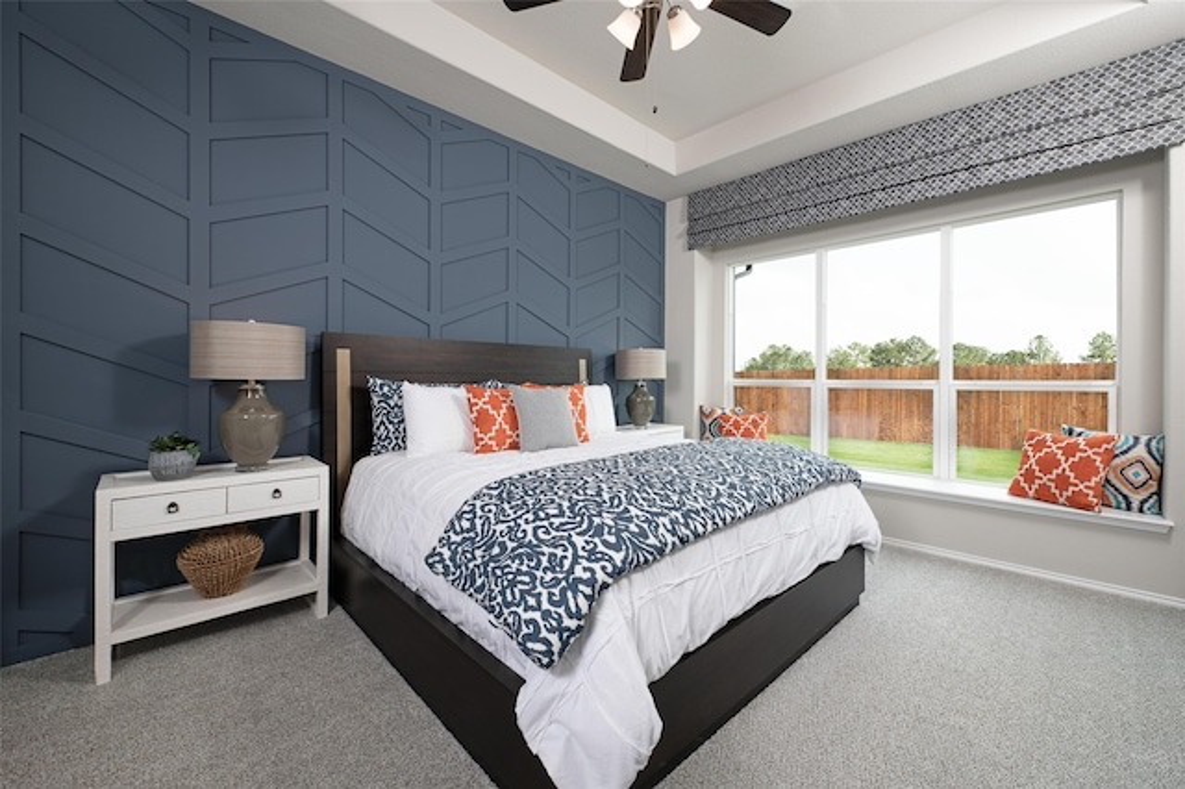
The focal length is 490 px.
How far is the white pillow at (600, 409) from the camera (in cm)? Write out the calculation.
Edge pixels: (596, 384), (601, 436)
Actual size ~ 34.8 cm
Size in pixels = sqrt((601 - 596)**2 + (436 - 384)**2) = 52 px
Depth = focal length * actual size / size in pixels = 490 * 34.8 / 52 = 327.9 cm
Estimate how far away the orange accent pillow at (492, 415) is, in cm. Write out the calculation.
Edge pixels: (488, 386), (498, 452)
Actual size ~ 34.3 cm
Size in pixels = sqrt((498 - 488)**2 + (452 - 386)**2) = 67 px
Depth = focal length * actual size / size in pixels = 490 * 34.3 / 67 = 250.9 cm
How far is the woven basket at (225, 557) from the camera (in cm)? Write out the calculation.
Edge pixels: (191, 587), (256, 533)
Actual size ~ 34.8 cm
Size in pixels = sqrt((256 - 191)**2 + (587 - 533)**2) = 85 px
Depth = focal length * actual size / size in pixels = 490 * 34.8 / 85 = 200.6 cm
